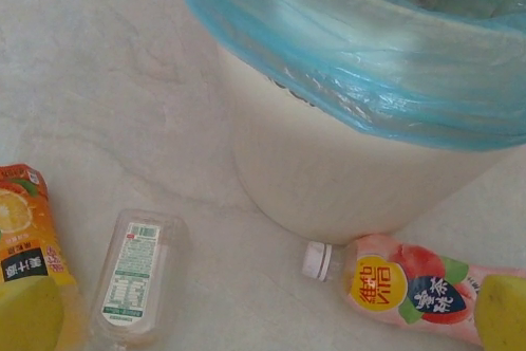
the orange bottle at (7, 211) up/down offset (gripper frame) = down 0.126 meters
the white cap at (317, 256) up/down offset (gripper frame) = down 0.165 meters
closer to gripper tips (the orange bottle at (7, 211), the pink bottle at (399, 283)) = the pink bottle
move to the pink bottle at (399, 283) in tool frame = right 0.104 meters; down 0.167 meters; forward 0.172 meters
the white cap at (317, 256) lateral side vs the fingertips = right
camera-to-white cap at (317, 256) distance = 0.345 meters
